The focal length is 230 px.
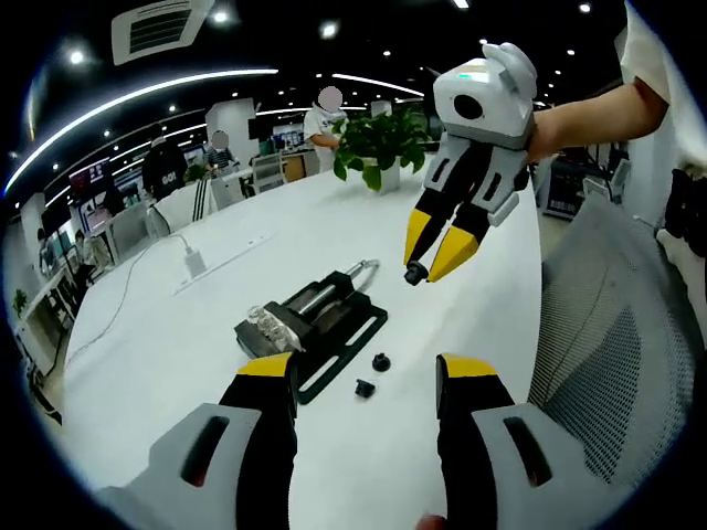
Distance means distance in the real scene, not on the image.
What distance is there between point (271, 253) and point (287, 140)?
225.92 inches

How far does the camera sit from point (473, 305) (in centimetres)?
27.6

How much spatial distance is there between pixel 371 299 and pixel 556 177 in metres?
2.73

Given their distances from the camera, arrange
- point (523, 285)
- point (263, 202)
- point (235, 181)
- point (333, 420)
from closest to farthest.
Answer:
point (333, 420) → point (523, 285) → point (263, 202) → point (235, 181)

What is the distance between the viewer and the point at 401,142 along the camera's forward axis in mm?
683

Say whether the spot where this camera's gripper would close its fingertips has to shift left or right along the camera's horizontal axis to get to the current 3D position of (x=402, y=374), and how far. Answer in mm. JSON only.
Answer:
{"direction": "right", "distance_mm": 35}

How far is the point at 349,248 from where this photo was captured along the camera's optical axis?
0.45 metres

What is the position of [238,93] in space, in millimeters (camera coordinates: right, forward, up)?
(-2935, 3904, 3862)

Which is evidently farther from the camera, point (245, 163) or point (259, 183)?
point (245, 163)

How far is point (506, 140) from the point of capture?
0.14 m

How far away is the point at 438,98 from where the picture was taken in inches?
5.56

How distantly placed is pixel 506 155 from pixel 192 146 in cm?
629.1

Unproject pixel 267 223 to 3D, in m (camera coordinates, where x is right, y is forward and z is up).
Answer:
(-0.284, 0.654, 0.101)

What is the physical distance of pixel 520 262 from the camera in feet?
1.11

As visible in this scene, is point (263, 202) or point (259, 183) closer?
point (263, 202)

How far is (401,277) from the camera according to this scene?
0.35 m

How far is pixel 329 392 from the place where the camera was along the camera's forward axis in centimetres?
19.7

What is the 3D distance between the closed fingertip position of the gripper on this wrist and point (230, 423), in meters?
0.08

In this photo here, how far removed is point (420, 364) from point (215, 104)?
6.26m

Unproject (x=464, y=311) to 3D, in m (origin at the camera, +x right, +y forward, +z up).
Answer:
(0.127, 0.269, -0.068)

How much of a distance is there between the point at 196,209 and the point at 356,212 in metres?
0.85

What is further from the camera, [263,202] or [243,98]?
[243,98]

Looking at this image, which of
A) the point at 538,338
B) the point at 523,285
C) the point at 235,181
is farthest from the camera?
the point at 235,181

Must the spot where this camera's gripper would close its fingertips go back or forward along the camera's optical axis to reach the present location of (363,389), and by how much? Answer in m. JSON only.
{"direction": "forward", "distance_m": 0.070}

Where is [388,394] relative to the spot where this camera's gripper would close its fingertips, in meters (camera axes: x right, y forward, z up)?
(0.020, 0.074, -0.069)

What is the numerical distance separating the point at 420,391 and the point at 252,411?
171 millimetres

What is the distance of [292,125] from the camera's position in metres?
5.18
